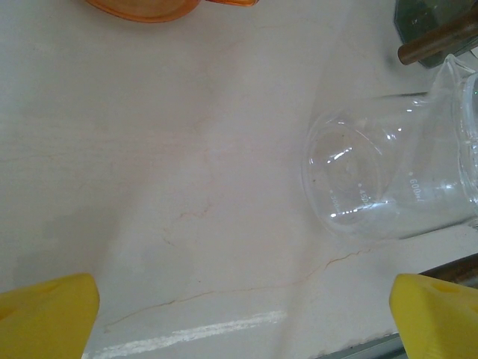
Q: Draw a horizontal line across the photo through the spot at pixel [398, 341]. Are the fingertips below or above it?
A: above
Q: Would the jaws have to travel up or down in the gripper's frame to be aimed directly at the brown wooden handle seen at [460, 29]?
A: up
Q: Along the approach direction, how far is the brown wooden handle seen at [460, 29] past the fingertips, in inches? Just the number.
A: 7.8
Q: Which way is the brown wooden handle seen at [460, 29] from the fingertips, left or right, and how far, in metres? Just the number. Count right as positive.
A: 0.177
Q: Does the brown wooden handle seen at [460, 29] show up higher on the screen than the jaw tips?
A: yes
